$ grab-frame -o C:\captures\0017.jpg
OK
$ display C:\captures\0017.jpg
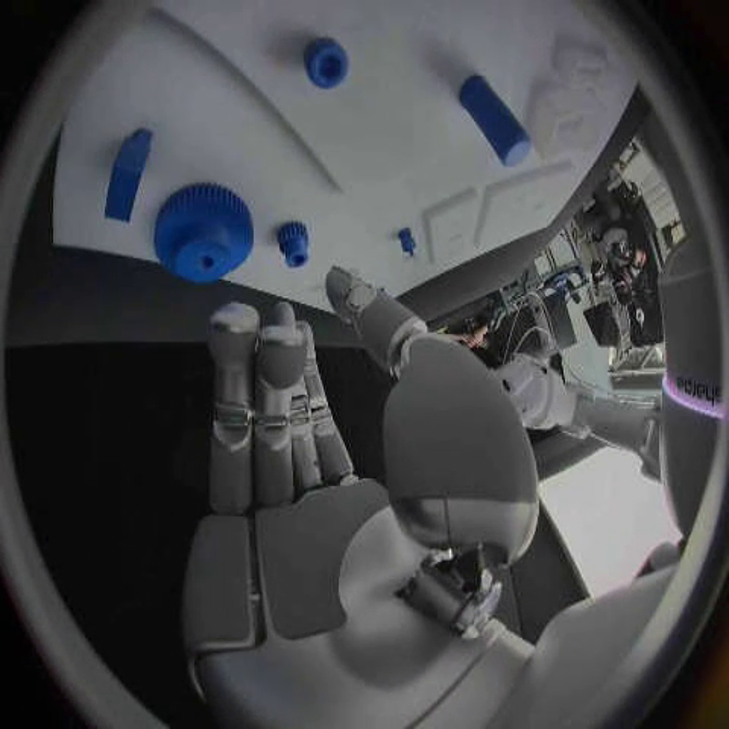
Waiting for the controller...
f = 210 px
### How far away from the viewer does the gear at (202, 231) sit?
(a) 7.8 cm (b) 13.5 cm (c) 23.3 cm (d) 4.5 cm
a

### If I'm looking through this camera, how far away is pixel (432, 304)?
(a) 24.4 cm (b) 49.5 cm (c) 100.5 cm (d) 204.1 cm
b

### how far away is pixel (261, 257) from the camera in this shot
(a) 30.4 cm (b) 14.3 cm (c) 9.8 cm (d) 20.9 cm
b

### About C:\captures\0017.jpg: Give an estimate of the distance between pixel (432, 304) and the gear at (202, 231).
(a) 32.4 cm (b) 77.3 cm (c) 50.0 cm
c

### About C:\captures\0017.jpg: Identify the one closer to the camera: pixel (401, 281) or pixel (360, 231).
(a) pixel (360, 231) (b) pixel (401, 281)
a

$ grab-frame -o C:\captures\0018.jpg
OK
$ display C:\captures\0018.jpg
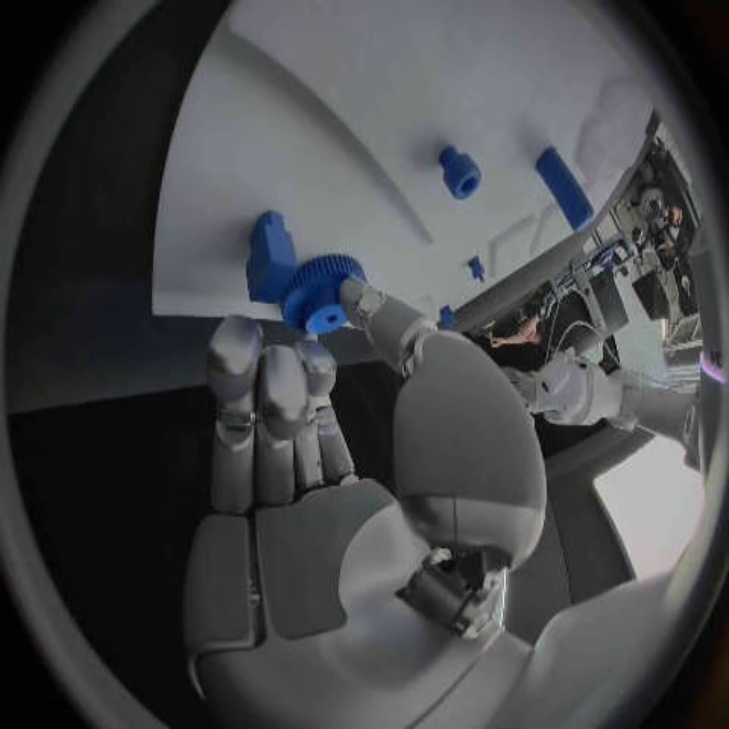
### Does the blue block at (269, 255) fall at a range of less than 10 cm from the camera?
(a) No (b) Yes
b

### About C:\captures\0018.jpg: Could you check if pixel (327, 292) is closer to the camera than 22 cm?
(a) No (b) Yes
b

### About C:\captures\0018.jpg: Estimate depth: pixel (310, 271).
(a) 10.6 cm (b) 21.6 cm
a

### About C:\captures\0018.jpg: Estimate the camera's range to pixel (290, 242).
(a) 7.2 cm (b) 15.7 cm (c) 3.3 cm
a

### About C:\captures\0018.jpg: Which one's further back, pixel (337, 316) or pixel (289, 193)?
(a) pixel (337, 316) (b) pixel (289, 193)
a

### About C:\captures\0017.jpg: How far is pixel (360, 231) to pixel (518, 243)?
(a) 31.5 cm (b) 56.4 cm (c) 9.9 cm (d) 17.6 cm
a

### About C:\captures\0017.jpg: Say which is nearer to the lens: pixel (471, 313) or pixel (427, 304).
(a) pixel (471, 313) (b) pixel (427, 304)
b

